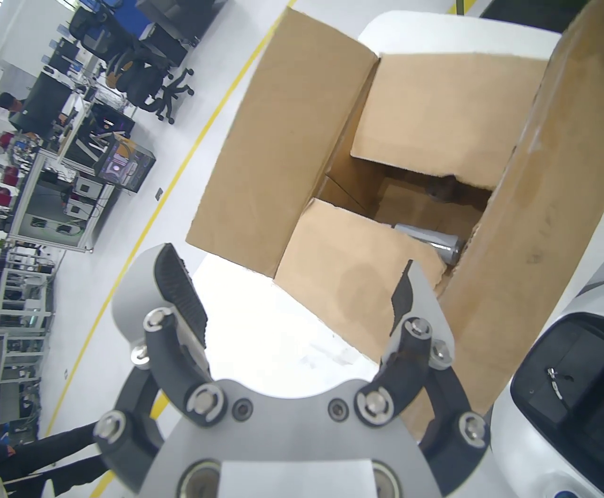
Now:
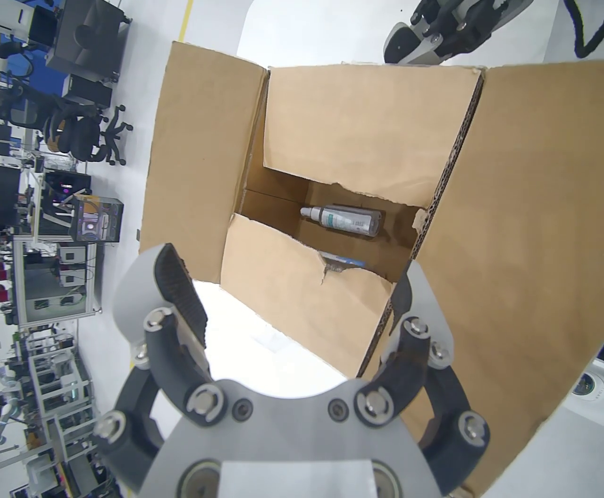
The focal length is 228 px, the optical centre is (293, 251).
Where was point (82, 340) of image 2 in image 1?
[61, 272]
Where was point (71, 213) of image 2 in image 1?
[104, 149]
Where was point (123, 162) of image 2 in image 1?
[172, 121]
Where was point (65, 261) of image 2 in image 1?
[79, 191]
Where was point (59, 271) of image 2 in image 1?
[69, 198]
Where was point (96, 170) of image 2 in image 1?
[143, 118]
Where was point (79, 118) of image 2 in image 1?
[147, 65]
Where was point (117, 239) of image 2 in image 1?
[136, 190]
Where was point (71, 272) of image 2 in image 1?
[80, 204]
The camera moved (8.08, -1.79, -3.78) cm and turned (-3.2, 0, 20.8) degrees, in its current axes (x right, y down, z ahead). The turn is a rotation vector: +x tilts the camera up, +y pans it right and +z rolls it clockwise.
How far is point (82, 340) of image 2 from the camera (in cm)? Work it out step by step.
Same point in image 1: (61, 272)
Lens distortion: too large to triangulate
Depth by eye ≈ 370.0 cm
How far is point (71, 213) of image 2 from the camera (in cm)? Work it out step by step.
Same point in image 1: (104, 149)
Lens distortion: too large to triangulate
Depth by eye ≈ 222.2 cm
